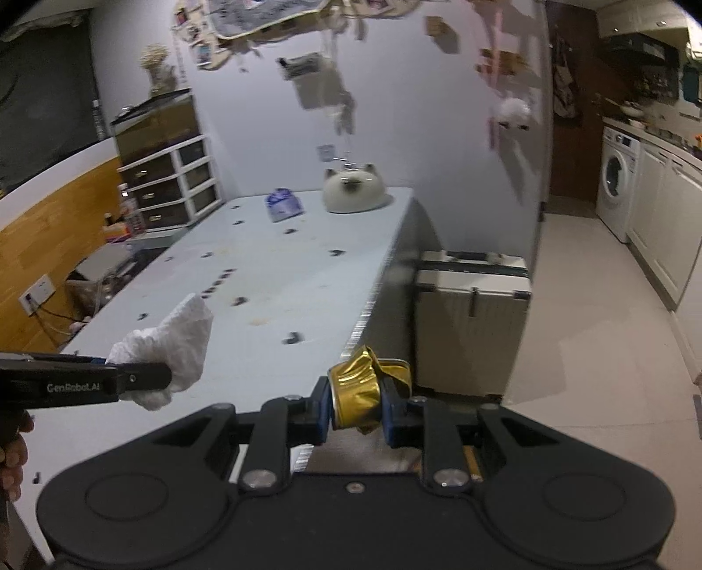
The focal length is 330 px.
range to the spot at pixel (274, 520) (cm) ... 4.5
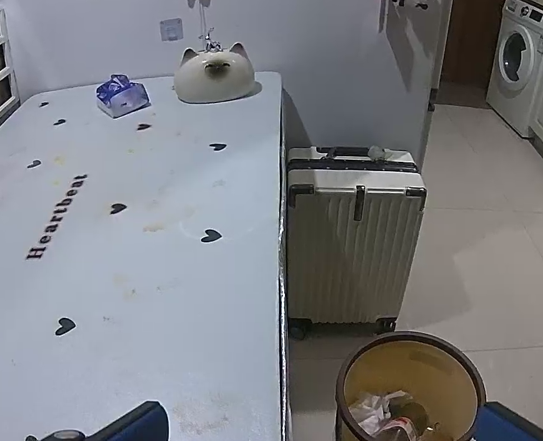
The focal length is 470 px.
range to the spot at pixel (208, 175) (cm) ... 74.5
